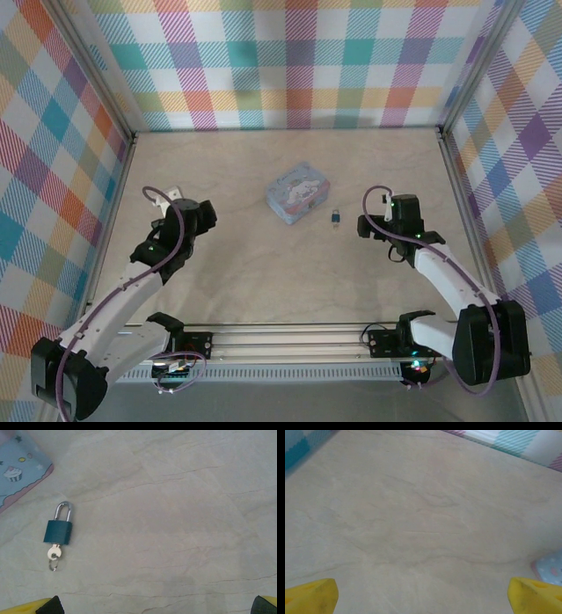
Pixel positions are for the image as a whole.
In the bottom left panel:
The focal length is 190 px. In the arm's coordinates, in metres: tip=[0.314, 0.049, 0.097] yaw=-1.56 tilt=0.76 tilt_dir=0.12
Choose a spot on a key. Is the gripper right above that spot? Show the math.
Key: pixel (54, 553)
Spot straight below the gripper: (164, 600)
Gap right in the image: about -0.114 m
Gap up in the image: about 0.046 m
Image right, in the arm's axes = (cos(yaw), sin(yaw)) = (cos(-1.56), sin(-1.56)) = (0.011, -1.000)
Image up, in the arm's axes = (-sin(yaw), cos(yaw)) = (1.000, 0.011)
Move = gap right * image right + gap up * image up = -0.114 * (0.011, -1.000) + 0.046 * (1.000, 0.011) = (0.045, 0.115) m
Goal = tip + move = (0.314, 0.049) + (0.045, 0.115) = (0.359, 0.164) m
Length of the move = sqrt(0.045^2 + 0.115^2) = 0.123 m
Lined up (within 0.02 m)? 0.123 >= 0.02, so no
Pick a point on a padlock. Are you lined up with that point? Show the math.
Padlock: pixel (58, 532)
Spot straight below the gripper: (164, 600)
Gap right in the image: about -0.107 m
Gap up in the image: about 0.067 m
Image right, in the arm's axes = (cos(yaw), sin(yaw)) = (cos(-1.56), sin(-1.56)) = (0.011, -1.000)
Image up, in the arm's axes = (-sin(yaw), cos(yaw)) = (1.000, 0.011)
Move = gap right * image right + gap up * image up = -0.107 * (0.011, -1.000) + 0.067 * (1.000, 0.011) = (0.066, 0.108) m
Goal = tip + move = (0.314, 0.049) + (0.066, 0.108) = (0.380, 0.157) m
Length of the move = sqrt(0.066^2 + 0.108^2) = 0.127 m
Lined up (within 0.02 m)? 0.127 >= 0.02, so no
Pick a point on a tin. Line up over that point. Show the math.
Tin: pixel (17, 471)
Spot straight below the gripper: (164, 600)
Gap right in the image: about -0.148 m
Gap up in the image: about 0.129 m
Image right, in the arm's axes = (cos(yaw), sin(yaw)) = (cos(-1.56), sin(-1.56)) = (0.011, -1.000)
Image up, in the arm's axes = (-sin(yaw), cos(yaw)) = (1.000, 0.011)
Move = gap right * image right + gap up * image up = -0.148 * (0.011, -1.000) + 0.129 * (1.000, 0.011) = (0.127, 0.149) m
Goal = tip + move = (0.314, 0.049) + (0.127, 0.149) = (0.441, 0.198) m
Length of the move = sqrt(0.127^2 + 0.149^2) = 0.196 m
Lined up to begin with (within 0.02 m)? 0.196 >= 0.02, so no
